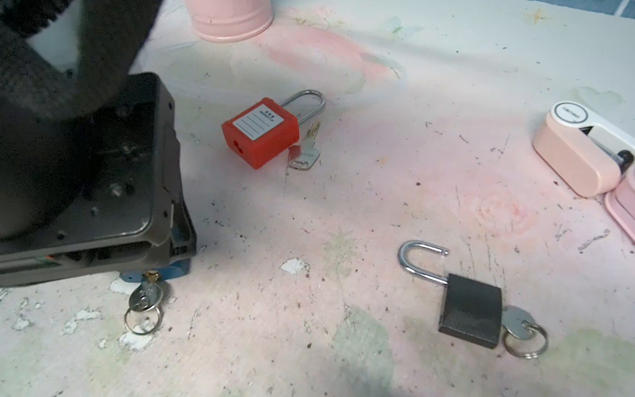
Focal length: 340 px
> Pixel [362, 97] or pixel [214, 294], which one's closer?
Pixel [214, 294].
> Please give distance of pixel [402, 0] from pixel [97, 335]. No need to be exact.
About 0.44 meters.
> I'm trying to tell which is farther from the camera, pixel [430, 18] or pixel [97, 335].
Pixel [430, 18].
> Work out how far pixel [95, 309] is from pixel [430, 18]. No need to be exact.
About 0.40 meters.
